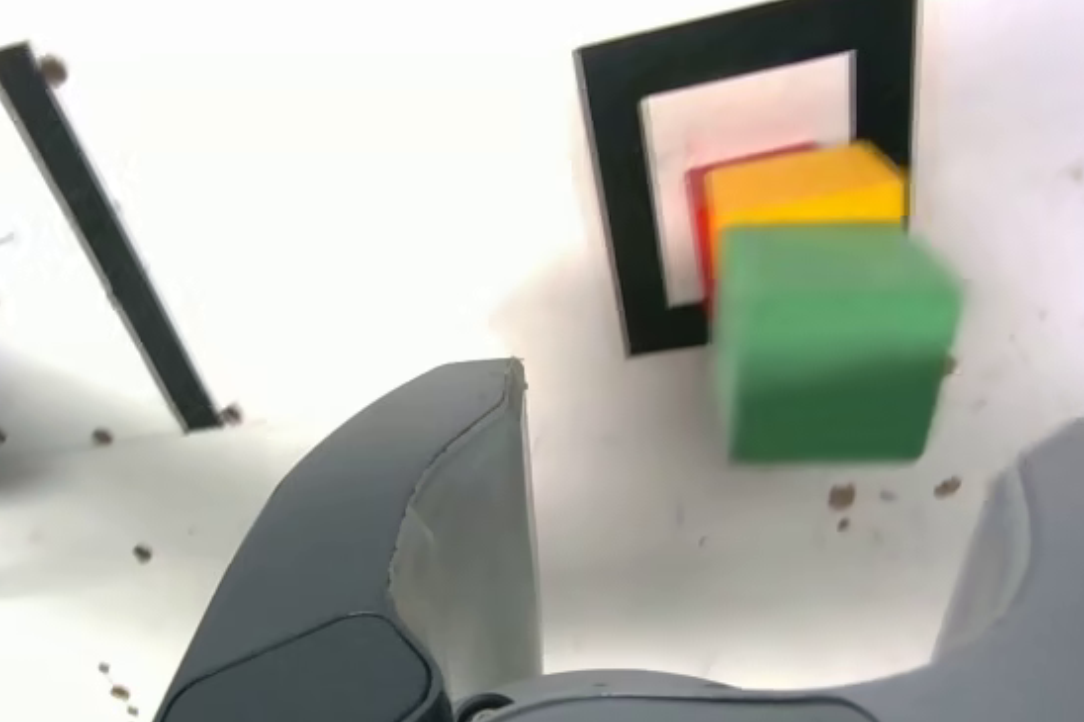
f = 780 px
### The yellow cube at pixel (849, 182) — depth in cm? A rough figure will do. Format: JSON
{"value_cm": 18}

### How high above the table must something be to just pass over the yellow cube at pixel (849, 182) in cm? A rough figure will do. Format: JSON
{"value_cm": 8}

